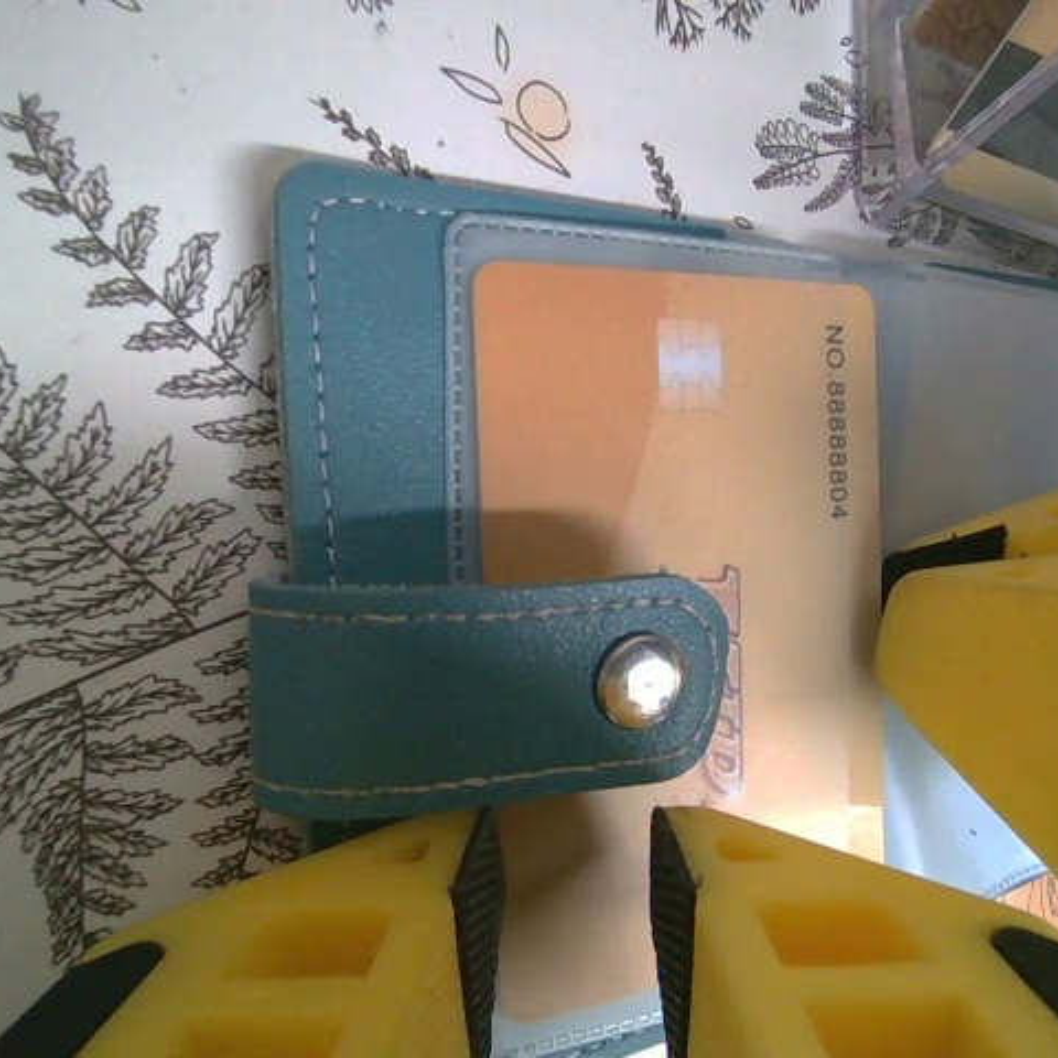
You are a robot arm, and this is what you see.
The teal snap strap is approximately 2.0 centimeters in width.
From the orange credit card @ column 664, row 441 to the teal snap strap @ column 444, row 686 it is 4.0 centimeters.
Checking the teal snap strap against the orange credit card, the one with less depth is the teal snap strap.
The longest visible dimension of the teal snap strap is 4.6 centimeters.
